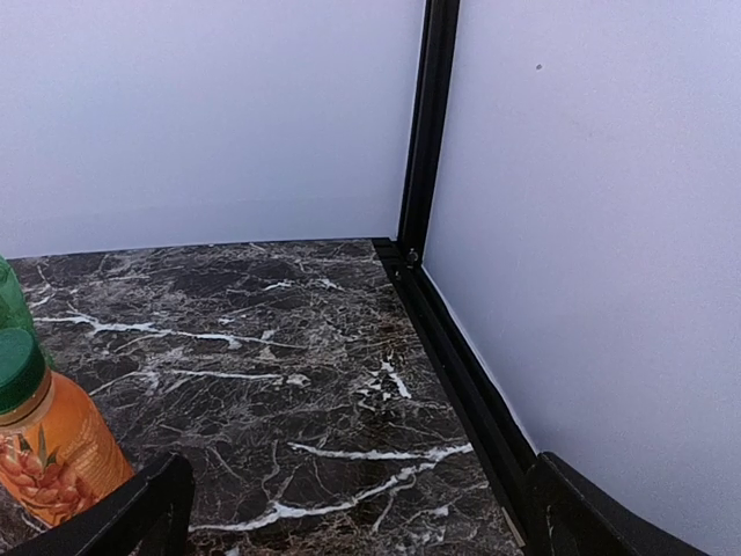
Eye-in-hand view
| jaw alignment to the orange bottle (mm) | left 124 / down 34 |
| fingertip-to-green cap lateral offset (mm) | left 131 |
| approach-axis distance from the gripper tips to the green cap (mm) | 25 |
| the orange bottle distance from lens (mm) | 120 |
